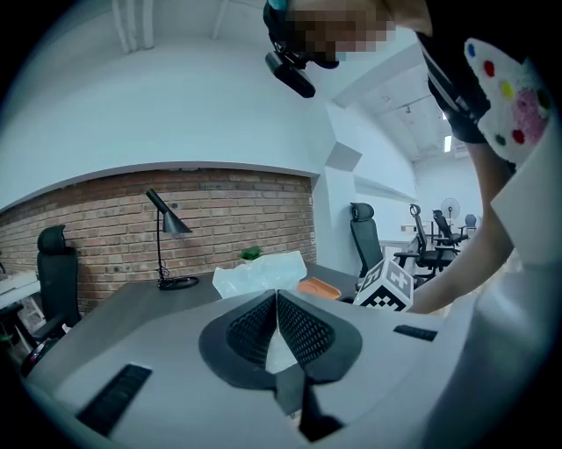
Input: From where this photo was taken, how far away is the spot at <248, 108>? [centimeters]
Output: 78.5 centimeters
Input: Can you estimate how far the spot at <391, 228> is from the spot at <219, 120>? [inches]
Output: 126.2 inches
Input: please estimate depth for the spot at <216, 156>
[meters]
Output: 0.697 meters
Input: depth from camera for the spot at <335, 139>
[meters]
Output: 0.894 meters
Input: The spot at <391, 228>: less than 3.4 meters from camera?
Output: yes
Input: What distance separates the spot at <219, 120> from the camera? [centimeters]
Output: 69.3 centimeters
